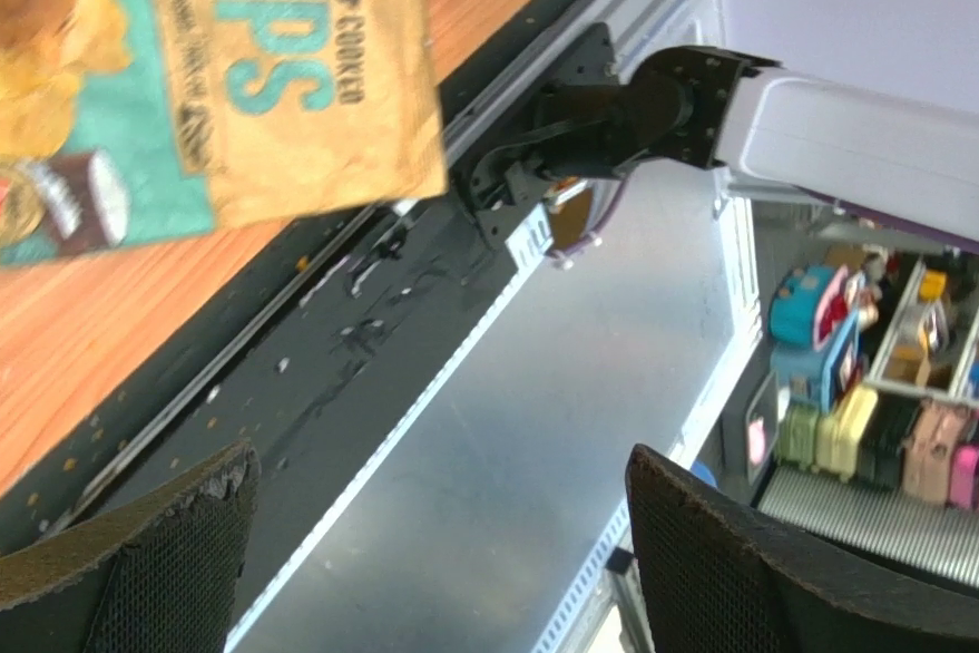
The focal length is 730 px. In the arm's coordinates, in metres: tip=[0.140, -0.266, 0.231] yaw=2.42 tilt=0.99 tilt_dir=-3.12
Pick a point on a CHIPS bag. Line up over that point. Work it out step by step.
CHIPS bag: pixel (35, 109)
Spot straight below the gripper: (28, 308)
Gap right in the image ~ 0.001 m
Gap up in the image ~ 0.076 m
Image right, in the arm's axes = (cos(yaw), sin(yaw)) = (cos(2.42), sin(2.42)) = (-0.751, 0.661)
Image up, in the arm's axes = (-sin(yaw), cos(yaw)) = (-0.661, -0.751)
Move = gap right * image right + gap up * image up = 0.001 * (-0.751, 0.661) + 0.076 * (-0.661, -0.751) = (-0.051, -0.056) m
Target = tip + move = (0.140, -0.266) + (-0.051, -0.056) = (0.089, -0.322) m
Distance to move = sqrt((-0.051)**2 + (-0.056)**2) = 0.076 m
Lined up already (within 0.02 m)? 0.076 >= 0.02, so no
